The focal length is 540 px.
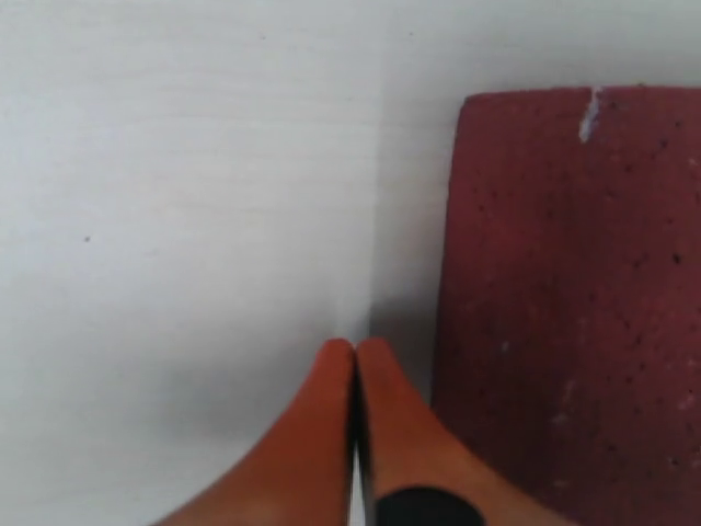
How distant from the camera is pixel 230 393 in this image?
136 millimetres

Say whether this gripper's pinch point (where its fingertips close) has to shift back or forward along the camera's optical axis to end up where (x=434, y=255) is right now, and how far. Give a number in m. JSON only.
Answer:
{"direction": "forward", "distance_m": 0.022}

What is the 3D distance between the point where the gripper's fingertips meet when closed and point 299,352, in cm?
2.4

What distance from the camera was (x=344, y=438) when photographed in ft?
0.264

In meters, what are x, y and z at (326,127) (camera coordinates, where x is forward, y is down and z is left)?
(0.127, -0.026, 0.005)

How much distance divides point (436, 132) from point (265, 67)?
0.145 ft

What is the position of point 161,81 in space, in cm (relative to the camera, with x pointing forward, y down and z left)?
(11.6, -3.3, 4.0)

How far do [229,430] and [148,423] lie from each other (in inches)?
0.77

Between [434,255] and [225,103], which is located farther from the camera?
[434,255]

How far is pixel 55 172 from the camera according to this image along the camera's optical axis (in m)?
0.115

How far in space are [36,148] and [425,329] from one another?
0.101m

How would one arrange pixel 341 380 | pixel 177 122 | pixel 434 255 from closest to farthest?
pixel 341 380, pixel 177 122, pixel 434 255

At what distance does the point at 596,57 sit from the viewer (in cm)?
14.1

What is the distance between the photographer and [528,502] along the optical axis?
0.061 meters

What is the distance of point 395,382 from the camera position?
0.094 meters

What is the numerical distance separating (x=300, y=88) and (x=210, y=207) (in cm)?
3.4

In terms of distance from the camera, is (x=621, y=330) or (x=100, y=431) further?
(x=100, y=431)

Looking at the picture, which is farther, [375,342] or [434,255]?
[434,255]

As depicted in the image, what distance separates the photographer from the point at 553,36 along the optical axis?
13.6cm

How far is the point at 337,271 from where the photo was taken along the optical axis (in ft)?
0.446

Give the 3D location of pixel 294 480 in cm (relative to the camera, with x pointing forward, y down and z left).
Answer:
(6.7, 3.0, 0.7)

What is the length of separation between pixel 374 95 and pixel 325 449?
0.083 m

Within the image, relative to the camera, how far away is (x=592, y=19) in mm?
138

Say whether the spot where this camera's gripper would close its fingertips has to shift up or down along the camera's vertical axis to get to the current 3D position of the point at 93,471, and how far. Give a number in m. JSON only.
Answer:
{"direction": "down", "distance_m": 0.024}

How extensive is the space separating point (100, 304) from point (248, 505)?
7.7 centimetres

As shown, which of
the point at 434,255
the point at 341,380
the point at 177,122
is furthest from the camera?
the point at 434,255

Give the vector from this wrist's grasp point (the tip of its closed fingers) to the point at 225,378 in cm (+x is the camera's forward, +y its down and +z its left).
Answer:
(1.5, 0.3, 3.3)
